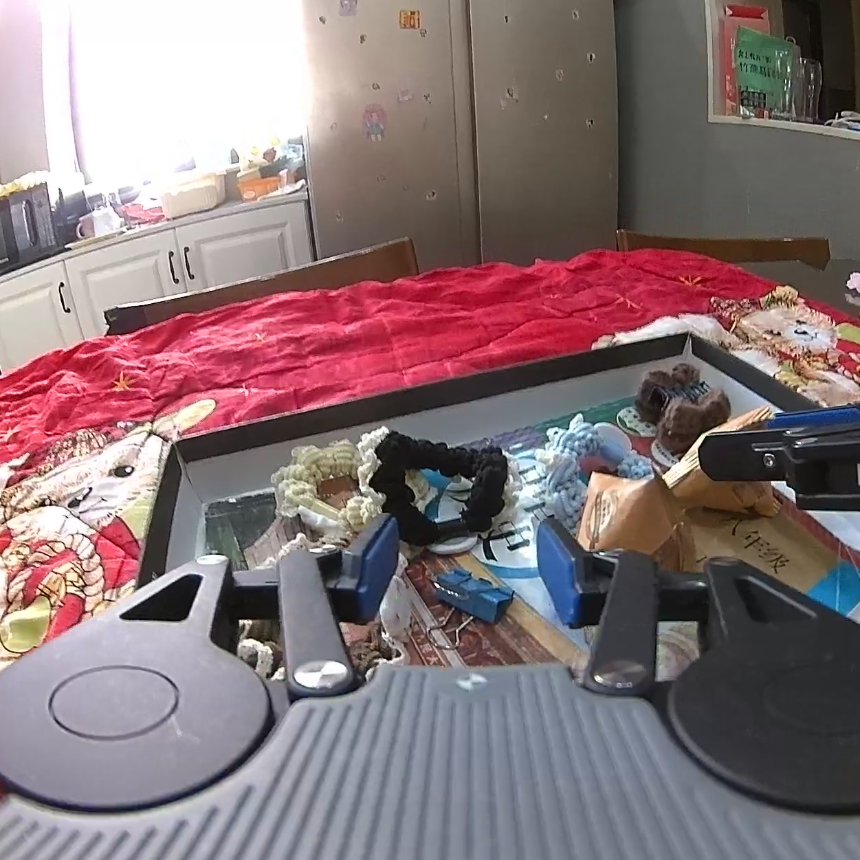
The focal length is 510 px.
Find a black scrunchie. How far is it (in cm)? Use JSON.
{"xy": [487, 467], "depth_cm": 21.0}
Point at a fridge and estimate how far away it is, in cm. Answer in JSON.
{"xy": [461, 128], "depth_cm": 122.9}
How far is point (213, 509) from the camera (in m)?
0.222
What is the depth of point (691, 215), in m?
1.262
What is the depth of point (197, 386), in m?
0.362
